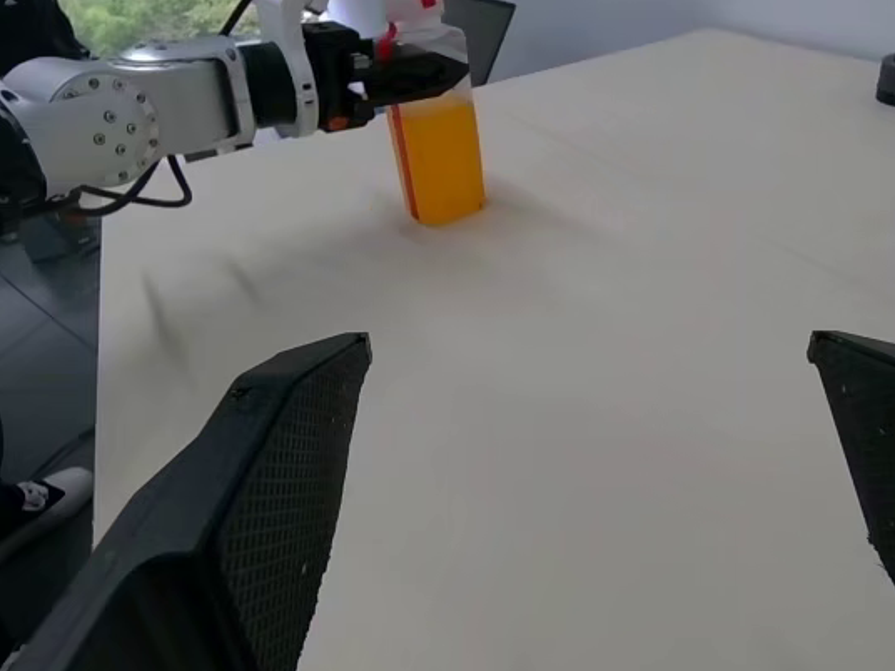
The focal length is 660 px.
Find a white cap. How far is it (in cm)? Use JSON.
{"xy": [408, 2], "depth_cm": 38.3}
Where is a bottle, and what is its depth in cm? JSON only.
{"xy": [434, 131], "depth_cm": 42.4}
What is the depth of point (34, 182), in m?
0.300
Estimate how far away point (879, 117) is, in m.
0.527
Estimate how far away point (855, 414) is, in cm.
9.0
